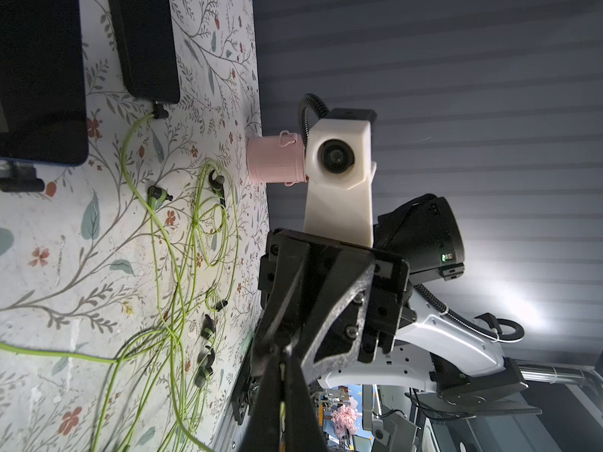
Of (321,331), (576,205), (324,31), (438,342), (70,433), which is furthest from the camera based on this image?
(576,205)

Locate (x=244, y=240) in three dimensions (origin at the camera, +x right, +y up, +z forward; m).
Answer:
(-0.113, -0.027, 0.491)

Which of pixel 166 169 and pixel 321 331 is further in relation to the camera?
pixel 166 169

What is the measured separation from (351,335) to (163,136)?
0.24 meters

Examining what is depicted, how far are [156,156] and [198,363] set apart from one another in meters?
0.24

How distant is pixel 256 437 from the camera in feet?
0.20

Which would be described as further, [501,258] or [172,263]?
[501,258]

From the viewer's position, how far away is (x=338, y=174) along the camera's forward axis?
0.14 metres

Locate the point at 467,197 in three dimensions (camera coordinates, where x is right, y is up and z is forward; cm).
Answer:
(41.6, 6.7, 68.1)

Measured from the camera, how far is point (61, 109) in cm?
13.6

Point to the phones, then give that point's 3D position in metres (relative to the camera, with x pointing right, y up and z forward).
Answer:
(150, 46), at (-0.133, 0.147, 0.211)

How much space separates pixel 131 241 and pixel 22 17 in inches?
5.49

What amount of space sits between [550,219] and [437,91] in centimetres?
41.2

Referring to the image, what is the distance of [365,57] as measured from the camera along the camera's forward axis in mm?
602

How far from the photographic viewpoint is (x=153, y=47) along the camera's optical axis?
0.710 feet

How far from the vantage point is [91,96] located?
0.16 metres

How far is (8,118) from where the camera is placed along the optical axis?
0.11 meters

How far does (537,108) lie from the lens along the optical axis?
0.61 metres
